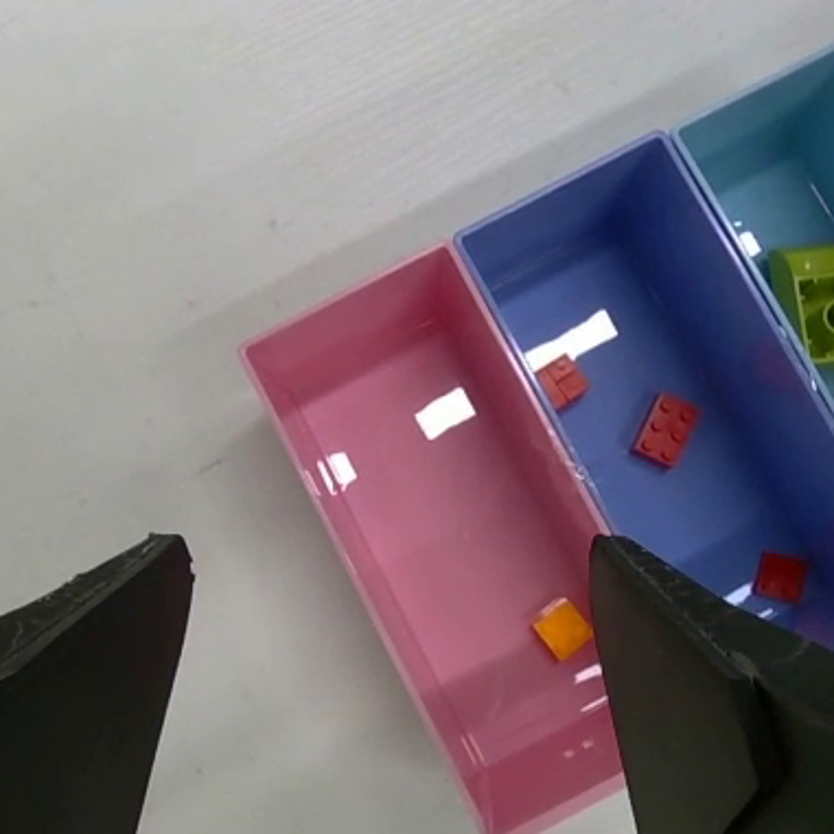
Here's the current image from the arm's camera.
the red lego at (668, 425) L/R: right
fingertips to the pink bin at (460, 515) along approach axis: 10.3 cm
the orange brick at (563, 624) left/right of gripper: right
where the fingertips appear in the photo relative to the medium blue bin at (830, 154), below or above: below
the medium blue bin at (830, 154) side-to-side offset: right 15.6 cm
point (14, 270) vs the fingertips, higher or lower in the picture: higher
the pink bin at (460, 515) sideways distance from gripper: right 2.3 cm
